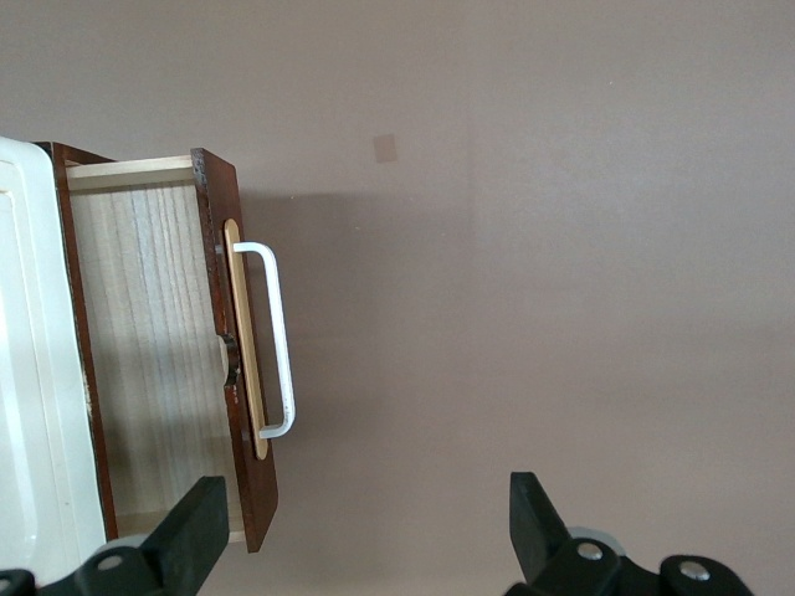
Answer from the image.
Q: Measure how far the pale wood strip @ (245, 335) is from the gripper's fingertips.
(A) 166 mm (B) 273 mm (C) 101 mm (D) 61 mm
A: B
